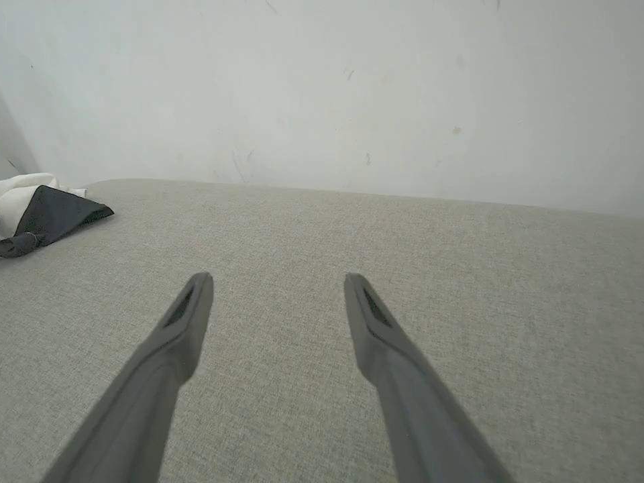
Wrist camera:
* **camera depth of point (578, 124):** 43.6 centimeters
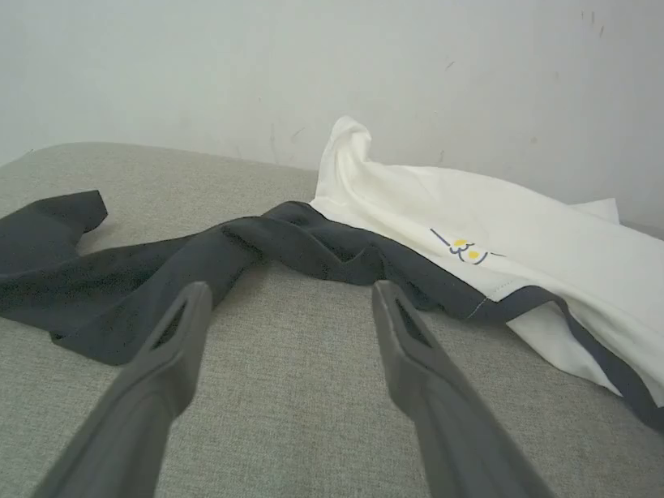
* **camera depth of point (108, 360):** 20.6 centimeters
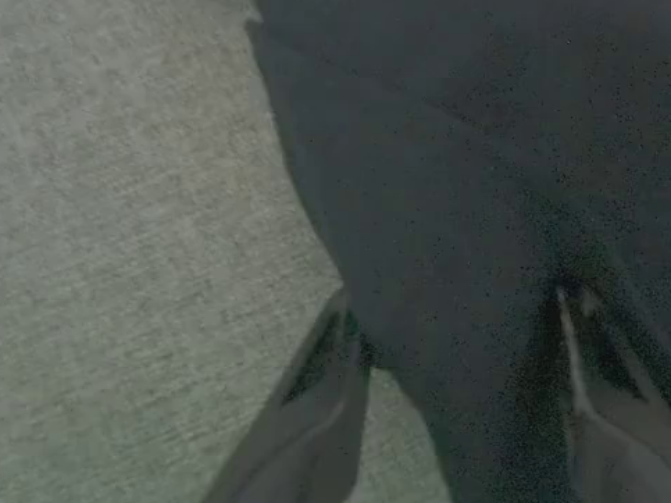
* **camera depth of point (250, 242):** 12.9 centimeters
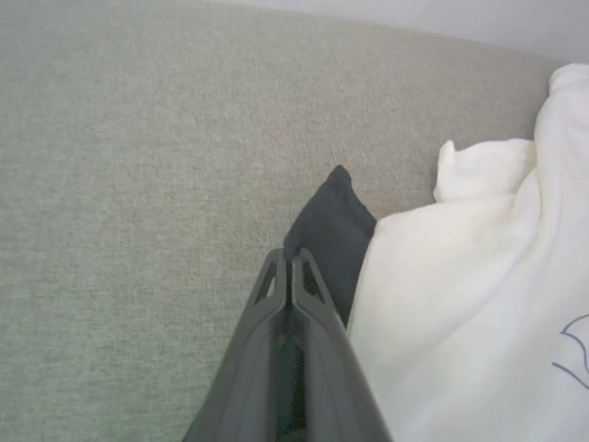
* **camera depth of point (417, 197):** 18.9 centimeters
